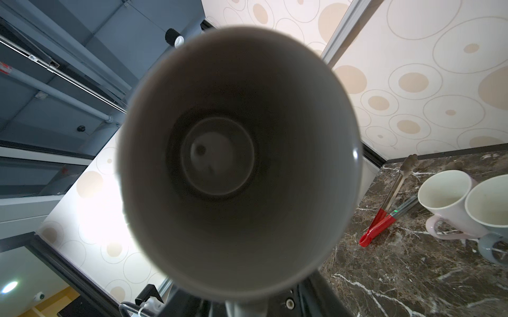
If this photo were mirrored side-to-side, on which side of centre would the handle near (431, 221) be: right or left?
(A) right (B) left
B
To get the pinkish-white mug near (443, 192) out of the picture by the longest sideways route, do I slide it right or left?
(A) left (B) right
A
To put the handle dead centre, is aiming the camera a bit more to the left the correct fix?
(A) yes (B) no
B
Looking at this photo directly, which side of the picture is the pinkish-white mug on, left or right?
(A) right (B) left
A
